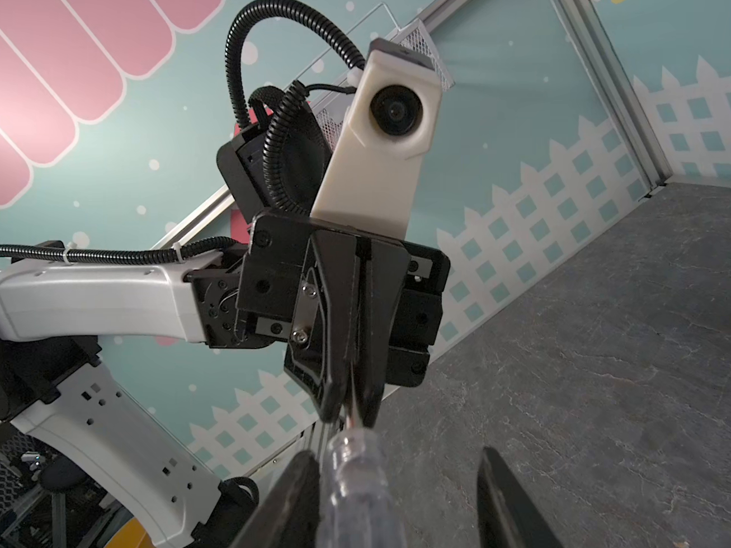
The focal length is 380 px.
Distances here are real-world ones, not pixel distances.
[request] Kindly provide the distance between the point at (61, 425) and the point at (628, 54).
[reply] Looks like 81.8 cm.
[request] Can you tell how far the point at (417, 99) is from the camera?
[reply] Around 15.2 cm.
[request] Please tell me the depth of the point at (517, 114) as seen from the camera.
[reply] That's 60.8 cm.
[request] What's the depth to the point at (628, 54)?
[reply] Maybe 53.1 cm.
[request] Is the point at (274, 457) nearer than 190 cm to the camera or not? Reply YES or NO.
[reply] YES
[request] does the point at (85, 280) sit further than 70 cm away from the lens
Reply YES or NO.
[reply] NO
